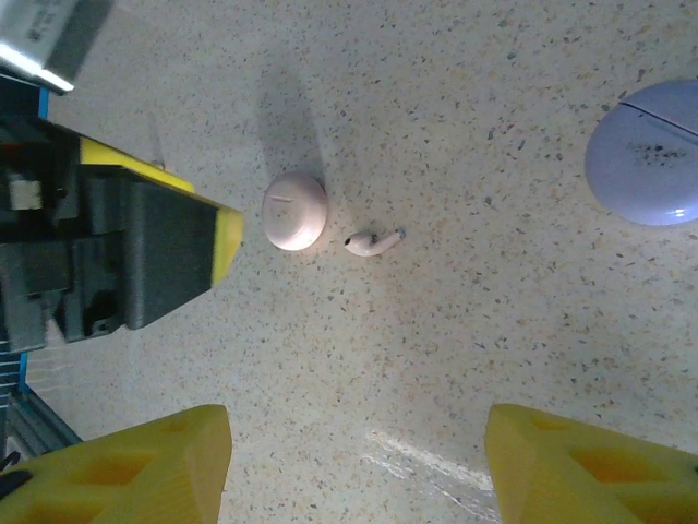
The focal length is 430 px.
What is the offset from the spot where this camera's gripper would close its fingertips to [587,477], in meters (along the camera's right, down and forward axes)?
(0.033, -0.004, -0.032)

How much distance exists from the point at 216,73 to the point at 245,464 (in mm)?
310

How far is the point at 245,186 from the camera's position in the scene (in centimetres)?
32.1

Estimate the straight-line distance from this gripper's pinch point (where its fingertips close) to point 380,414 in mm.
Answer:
151

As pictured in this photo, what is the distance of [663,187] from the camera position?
0.14 m

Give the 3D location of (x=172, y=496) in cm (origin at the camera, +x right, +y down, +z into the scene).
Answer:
(-2.8, 3.6, 6.7)

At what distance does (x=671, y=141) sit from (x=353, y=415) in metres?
0.20

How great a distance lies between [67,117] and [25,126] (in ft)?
1.74

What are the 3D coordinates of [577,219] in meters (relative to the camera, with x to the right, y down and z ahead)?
(0.095, -0.019, 0.177)

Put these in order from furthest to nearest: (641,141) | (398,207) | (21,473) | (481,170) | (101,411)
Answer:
1. (101,411)
2. (398,207)
3. (481,170)
4. (641,141)
5. (21,473)

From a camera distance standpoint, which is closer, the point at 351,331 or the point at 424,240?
the point at 424,240

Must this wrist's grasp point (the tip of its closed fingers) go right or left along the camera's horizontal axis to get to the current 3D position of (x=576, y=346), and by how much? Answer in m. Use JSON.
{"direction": "right", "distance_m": 0.092}

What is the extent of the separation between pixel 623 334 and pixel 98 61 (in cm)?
61.9

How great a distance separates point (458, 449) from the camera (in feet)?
0.68

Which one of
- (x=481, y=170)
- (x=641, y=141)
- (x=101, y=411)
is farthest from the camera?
(x=101, y=411)

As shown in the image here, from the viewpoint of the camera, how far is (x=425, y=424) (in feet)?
0.71

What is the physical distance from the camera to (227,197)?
1.104ft

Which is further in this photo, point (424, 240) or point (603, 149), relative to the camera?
point (424, 240)

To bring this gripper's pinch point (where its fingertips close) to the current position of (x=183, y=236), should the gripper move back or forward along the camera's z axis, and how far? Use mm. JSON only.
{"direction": "forward", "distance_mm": 77}

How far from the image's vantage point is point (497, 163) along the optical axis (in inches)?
7.86

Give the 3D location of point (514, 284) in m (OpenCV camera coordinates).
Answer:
(0.074, 0.008, 0.193)

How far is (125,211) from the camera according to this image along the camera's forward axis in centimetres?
15.0

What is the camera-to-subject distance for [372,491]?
237 mm

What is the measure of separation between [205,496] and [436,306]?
15.6 centimetres

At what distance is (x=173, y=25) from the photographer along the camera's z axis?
0.41 metres

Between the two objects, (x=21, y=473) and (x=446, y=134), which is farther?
(x=446, y=134)
